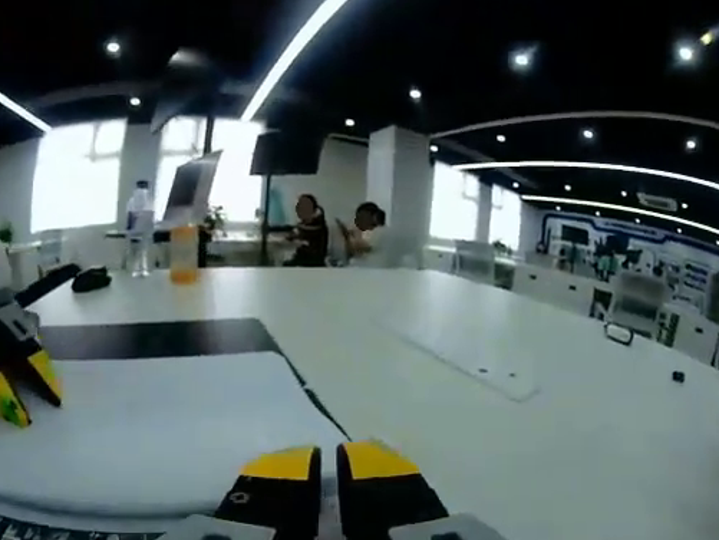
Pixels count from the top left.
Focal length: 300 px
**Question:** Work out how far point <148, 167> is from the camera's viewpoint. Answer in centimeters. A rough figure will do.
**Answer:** 345 centimeters

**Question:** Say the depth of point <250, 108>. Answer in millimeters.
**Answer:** 3511 millimeters

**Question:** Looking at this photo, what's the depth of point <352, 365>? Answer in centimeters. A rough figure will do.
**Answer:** 28 centimeters

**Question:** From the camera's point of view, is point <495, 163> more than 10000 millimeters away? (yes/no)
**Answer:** No

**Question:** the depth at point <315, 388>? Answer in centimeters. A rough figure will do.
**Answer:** 22 centimeters

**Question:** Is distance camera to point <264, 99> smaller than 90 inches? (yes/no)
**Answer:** No

